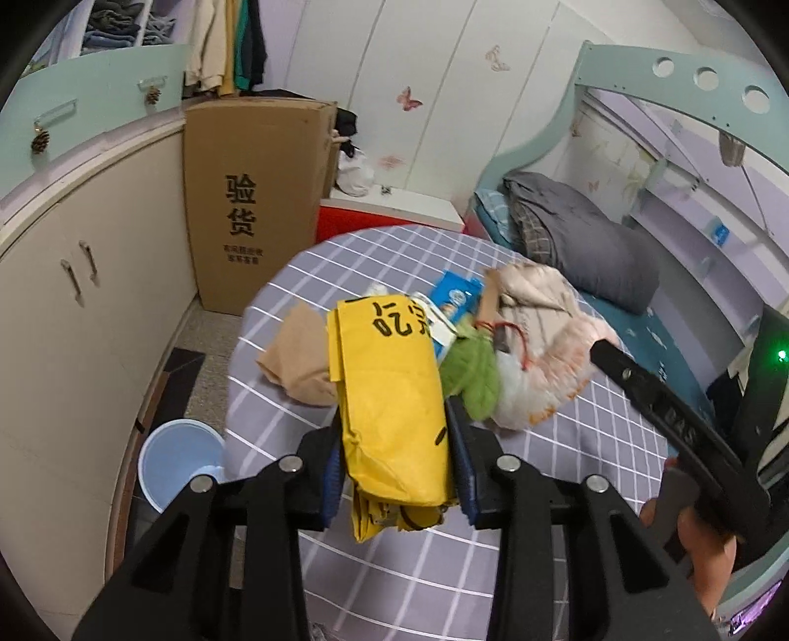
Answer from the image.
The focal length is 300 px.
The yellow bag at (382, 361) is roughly 3.5 centimeters across.
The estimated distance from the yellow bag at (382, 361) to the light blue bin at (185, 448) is 80.1 centimeters.
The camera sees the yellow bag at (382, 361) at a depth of 10.5 centimeters.
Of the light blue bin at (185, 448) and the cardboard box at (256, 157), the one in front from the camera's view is the light blue bin.
